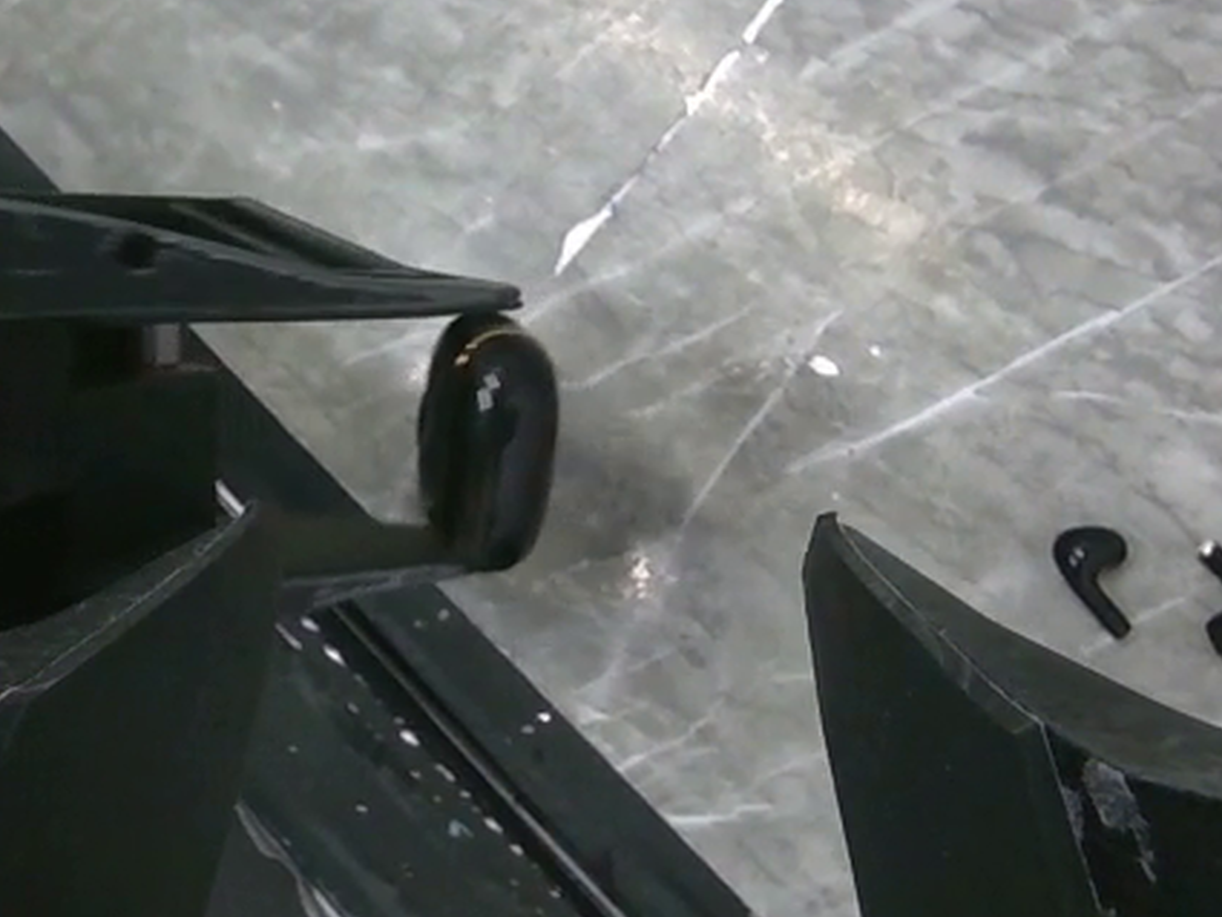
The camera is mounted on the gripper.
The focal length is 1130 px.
Lengthwise, the case comes in at around 2.2 inches.
The width across the case works out to 1.2 inches.
From the look of it, the case is 9.2 inches from the camera.
Taking depth into account, the black rail at [585, 846] and the case at [490, 441] are 6.9 inches apart.
The camera sees the black rail at a depth of 13.8 inches.
